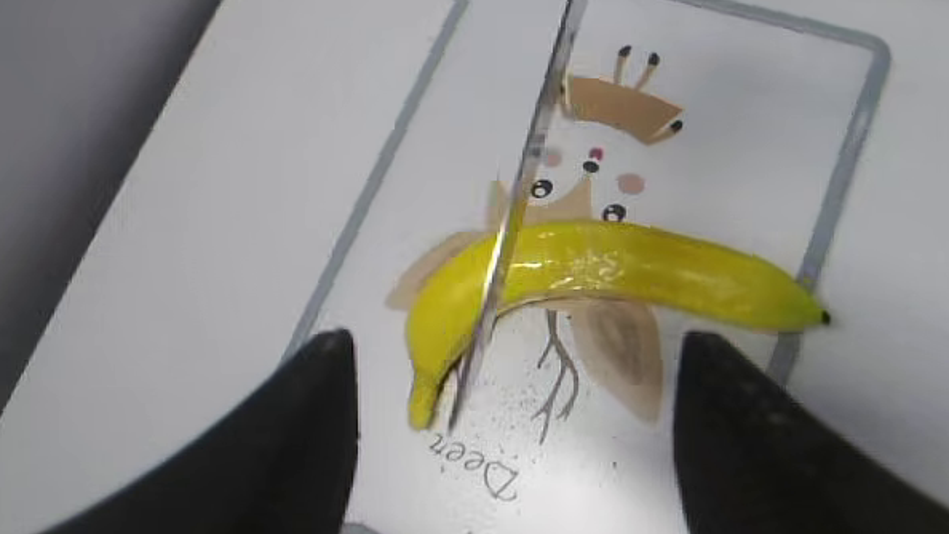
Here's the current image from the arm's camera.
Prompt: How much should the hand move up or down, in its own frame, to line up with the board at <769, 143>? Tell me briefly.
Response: Move the gripper 3.9 cm down.

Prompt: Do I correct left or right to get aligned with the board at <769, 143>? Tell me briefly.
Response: My answer: right.

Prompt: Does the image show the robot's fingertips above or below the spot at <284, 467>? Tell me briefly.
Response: The robot's fingertips appear above the spot at <284, 467> in the image.

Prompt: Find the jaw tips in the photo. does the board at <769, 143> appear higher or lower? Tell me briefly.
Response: The board at <769, 143> is higher in the photo.

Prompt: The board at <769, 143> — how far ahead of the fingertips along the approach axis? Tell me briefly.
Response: 25.3 cm ahead.

